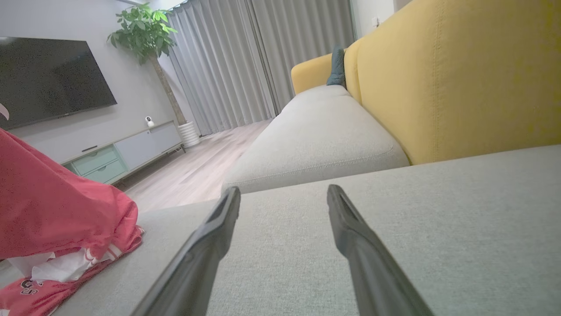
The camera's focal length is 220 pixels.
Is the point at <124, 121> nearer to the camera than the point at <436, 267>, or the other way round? The point at <436, 267>.
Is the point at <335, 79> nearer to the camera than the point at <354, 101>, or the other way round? The point at <354, 101>.
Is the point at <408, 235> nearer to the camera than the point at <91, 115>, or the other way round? The point at <408, 235>.
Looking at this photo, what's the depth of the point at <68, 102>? 6.7ft.
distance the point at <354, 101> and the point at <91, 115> 9.0ft.
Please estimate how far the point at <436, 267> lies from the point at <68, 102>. 9.8ft.
